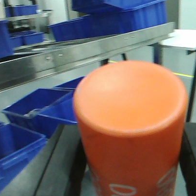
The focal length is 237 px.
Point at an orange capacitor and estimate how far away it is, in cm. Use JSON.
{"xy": [131, 120], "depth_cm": 7.6}
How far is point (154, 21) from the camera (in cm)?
128.2
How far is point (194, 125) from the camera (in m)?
0.105
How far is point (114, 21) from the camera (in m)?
1.208
